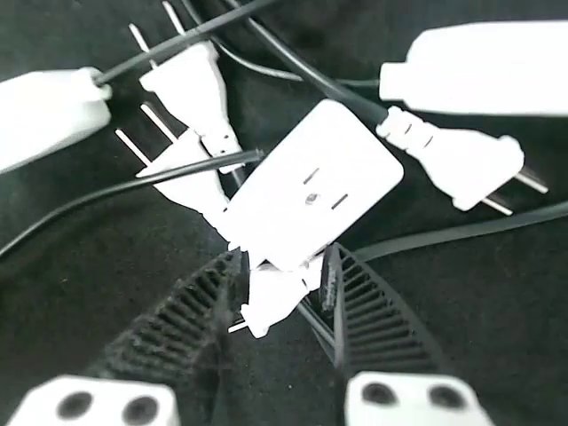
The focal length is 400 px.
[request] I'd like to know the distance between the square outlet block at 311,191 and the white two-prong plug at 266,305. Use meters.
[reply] A string stretched from the square outlet block at 311,191 to the white two-prong plug at 266,305 would measure 0.042 metres.
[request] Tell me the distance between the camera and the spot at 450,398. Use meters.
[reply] As far as I can tell, the spot at 450,398 is 0.073 metres from the camera.
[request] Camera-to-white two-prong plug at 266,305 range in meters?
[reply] The white two-prong plug at 266,305 sits 0.130 metres from the camera.
